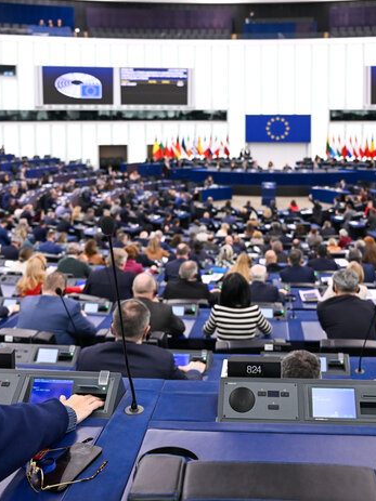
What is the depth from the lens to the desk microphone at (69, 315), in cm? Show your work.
Opposite edges: (58, 286), (77, 343)
Physical span across the view ≈ 47.5 cm
Span in the image = sqrt((77 - 58)^2 + (343 - 286)^2) = 60 px
Focal length ≈ 720 px
Depth = focal length * physical span / span in the image = 720 * 47.5 / 60 = 570.0 cm
